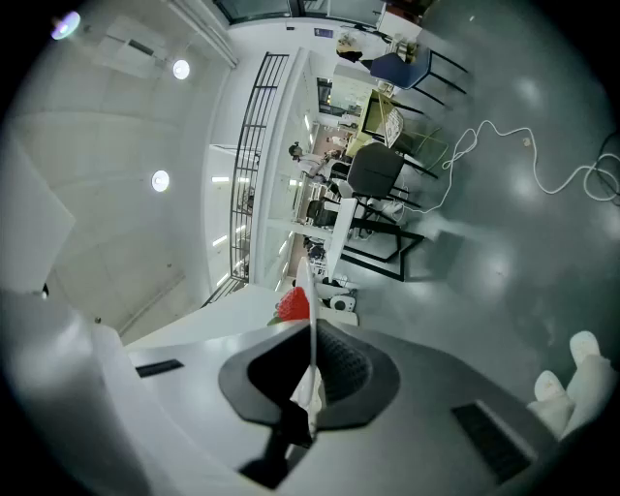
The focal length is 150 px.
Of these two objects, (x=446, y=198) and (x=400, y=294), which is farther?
(x=400, y=294)

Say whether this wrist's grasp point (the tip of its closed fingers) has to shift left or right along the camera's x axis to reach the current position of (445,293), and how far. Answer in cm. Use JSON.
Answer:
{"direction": "right", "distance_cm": 93.8}

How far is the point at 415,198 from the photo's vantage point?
4.593ft

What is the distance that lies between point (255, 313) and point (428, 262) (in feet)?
8.165

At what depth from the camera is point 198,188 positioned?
4.048 metres

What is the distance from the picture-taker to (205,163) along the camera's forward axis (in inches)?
150.65

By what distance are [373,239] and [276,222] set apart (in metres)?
2.866

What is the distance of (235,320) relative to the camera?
1.989m

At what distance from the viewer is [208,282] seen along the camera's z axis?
5.843 m

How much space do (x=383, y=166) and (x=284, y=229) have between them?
3541 millimetres

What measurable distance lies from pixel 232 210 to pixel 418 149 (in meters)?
4.889

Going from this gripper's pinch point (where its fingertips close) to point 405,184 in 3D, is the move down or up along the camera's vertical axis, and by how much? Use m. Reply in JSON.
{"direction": "up", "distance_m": 0.875}

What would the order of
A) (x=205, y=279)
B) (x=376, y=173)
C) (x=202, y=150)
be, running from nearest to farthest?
(x=376, y=173) → (x=202, y=150) → (x=205, y=279)

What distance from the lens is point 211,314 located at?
1.976m

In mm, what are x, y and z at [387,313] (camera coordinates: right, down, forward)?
(804, 709, 1424)

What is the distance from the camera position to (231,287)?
5.051 meters

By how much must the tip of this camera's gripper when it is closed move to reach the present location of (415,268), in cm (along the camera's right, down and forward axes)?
(95.8, 13.8, 109.6)

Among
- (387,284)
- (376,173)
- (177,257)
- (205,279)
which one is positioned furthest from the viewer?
(205,279)

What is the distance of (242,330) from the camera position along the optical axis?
5.927ft

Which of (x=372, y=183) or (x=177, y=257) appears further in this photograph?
(x=177, y=257)

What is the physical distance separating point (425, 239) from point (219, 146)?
253.30 inches

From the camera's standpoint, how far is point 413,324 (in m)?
1.011

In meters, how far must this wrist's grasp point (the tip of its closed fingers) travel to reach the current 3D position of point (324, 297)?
2.786

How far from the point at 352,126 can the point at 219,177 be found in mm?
6071

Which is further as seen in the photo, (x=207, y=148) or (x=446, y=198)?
(x=207, y=148)

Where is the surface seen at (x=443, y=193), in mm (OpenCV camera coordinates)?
(1130, -479, 982)

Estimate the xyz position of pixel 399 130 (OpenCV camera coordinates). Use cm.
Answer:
(75.4, -103.1, 96.3)
